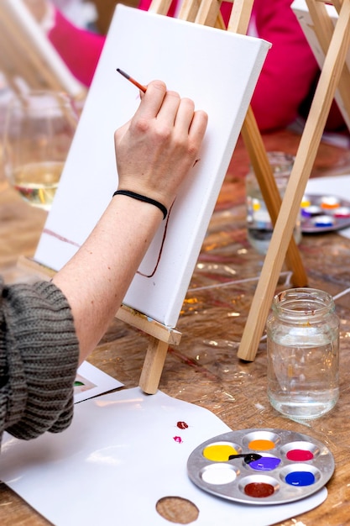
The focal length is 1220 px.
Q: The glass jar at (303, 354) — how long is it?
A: around 15 centimetres
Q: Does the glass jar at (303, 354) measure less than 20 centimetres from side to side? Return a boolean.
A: true
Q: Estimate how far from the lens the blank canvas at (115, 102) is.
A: 156 centimetres or so.
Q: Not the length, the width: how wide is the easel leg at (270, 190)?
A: Roughly 2 centimetres.
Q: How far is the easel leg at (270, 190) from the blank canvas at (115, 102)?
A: Just about 25 centimetres.
